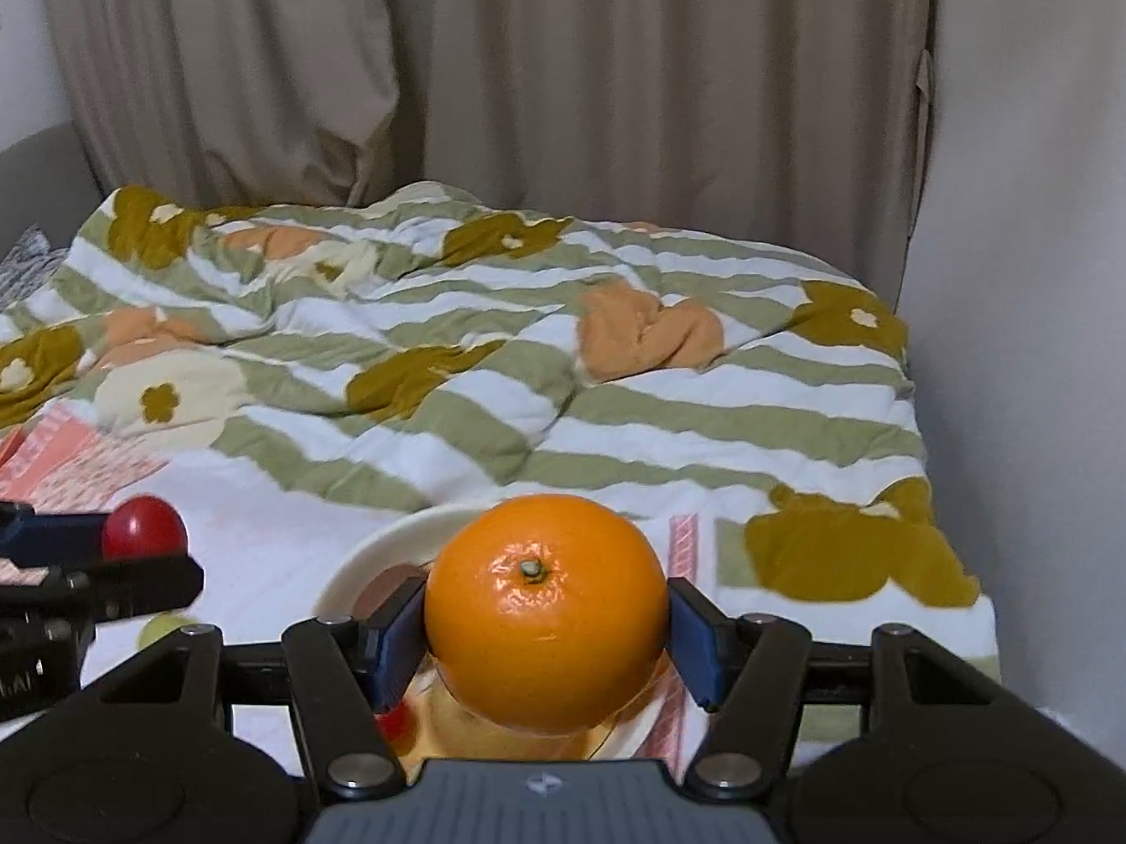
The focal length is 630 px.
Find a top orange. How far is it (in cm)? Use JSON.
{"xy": [549, 597], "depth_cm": 11.5}
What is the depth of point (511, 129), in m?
1.31
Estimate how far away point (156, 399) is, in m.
0.80
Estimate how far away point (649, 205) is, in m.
1.32
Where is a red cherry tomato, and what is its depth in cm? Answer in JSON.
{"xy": [144, 525], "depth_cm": 16.9}
